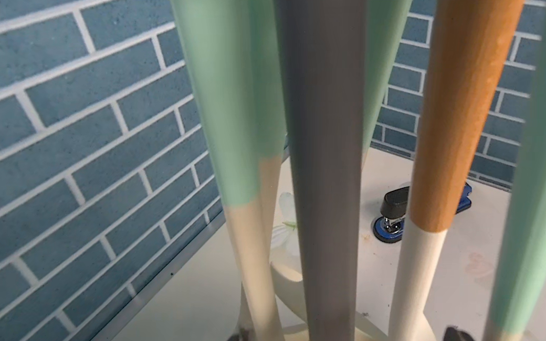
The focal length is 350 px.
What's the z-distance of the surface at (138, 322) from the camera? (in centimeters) 44 cm.
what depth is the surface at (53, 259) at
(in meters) 0.38 m.
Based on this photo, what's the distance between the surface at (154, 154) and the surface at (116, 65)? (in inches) 4 in.
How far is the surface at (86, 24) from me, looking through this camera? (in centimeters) 32 cm.
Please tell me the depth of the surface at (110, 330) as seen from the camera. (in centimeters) 45 cm.
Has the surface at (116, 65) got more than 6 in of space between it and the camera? Yes.
